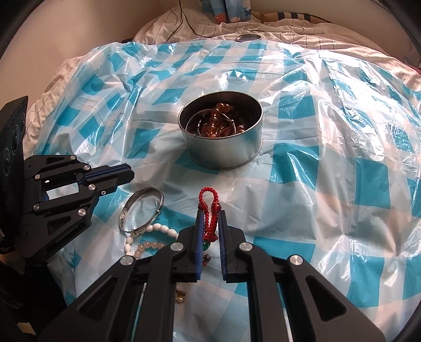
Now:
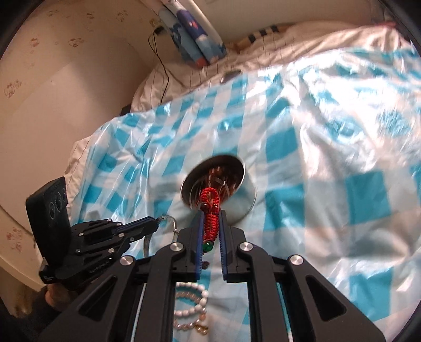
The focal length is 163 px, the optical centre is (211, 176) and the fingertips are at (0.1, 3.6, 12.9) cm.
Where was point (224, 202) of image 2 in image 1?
[229, 140]
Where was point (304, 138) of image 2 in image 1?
[320, 109]
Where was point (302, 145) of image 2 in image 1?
[319, 114]
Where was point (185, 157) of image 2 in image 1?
[185, 90]
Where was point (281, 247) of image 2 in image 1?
[291, 203]
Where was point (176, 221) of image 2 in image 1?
[160, 153]
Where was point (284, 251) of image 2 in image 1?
[294, 207]
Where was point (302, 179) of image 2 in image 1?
[317, 143]
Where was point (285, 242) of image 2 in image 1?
[296, 199]
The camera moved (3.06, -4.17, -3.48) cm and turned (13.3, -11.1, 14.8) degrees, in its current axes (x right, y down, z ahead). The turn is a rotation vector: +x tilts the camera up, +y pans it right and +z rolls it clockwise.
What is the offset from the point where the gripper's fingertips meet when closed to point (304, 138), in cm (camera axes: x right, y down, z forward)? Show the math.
Match in image 1: (320, 109)
Lens distortion: too large to triangulate
Estimated depth ≈ 20.4 cm
Right of the camera ≈ 13.5 cm
Down from the camera ≈ -5.6 cm
Offset = (right, down, depth) − fingertips = (13.5, -5.6, 20.4) − (0.1, 3.6, 12.9) = (13.4, -9.2, 7.5) cm
Between the fingers? no
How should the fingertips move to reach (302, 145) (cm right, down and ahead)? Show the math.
Match in image 1: (319, 114)
Lens distortion: too large to triangulate
Estimated depth ≈ 19.9 cm
Right of the camera ≈ 12.9 cm
Down from the camera ≈ -4.4 cm
Offset = (right, down, depth) − fingertips = (12.9, -4.4, 19.9) − (0.1, 3.6, 12.9) = (12.8, -8.0, 7.0) cm
Between the fingers? no
